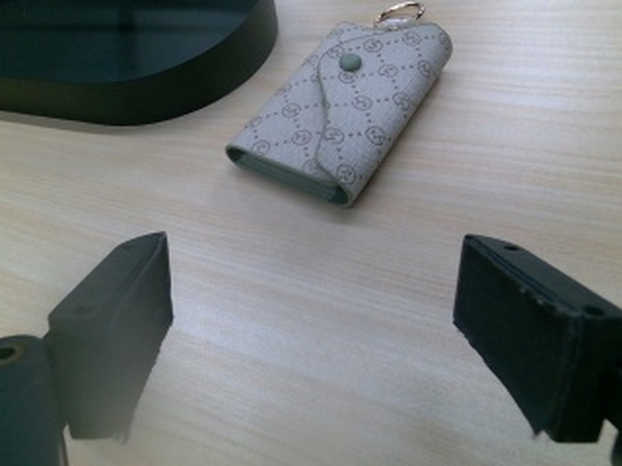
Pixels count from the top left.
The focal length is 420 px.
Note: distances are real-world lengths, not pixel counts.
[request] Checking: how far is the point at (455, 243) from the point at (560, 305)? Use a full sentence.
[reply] The distance from the point at (455, 243) to the point at (560, 305) is 0.101 metres.
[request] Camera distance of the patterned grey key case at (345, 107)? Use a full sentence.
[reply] In this image, the depth of the patterned grey key case at (345, 107) is roughly 0.183 metres.
